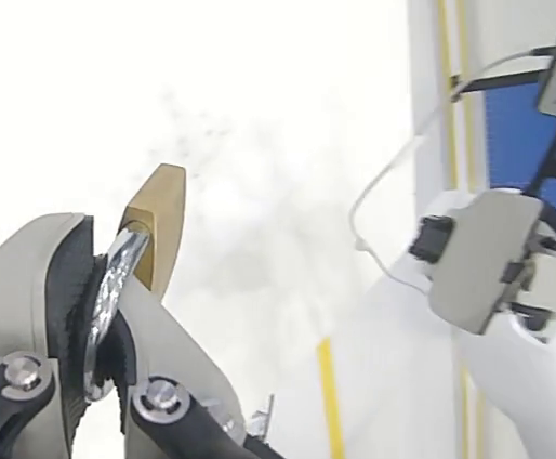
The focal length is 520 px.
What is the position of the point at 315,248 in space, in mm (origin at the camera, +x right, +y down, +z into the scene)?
(34, 19, 537)

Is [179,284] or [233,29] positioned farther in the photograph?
[233,29]

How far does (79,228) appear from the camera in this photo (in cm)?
11.9

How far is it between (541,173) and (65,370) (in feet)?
1.066

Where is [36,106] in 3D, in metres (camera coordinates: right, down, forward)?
(-0.121, -0.066, 0.251)

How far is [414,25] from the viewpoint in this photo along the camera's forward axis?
2.778 metres

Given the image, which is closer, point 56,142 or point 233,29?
point 56,142

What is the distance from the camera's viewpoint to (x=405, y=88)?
0.708 m

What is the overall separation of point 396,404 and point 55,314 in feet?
9.619

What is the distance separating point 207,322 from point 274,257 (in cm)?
10.0

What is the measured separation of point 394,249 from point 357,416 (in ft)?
6.131

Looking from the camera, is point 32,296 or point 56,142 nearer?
point 32,296

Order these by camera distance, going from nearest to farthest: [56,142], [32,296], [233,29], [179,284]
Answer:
[32,296]
[56,142]
[179,284]
[233,29]

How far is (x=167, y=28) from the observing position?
33.4 cm

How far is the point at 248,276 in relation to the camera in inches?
17.18

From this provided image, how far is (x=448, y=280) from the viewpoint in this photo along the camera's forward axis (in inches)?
10.20

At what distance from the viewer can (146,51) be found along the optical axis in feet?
1.043

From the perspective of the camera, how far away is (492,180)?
127.47 inches

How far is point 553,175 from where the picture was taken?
1.167ft

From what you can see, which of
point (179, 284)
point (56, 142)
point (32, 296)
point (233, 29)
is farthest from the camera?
point (233, 29)

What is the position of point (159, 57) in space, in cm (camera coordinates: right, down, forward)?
(-7.2, -10.9, 32.8)

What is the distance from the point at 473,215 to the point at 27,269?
20.4 centimetres

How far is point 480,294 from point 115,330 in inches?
6.93
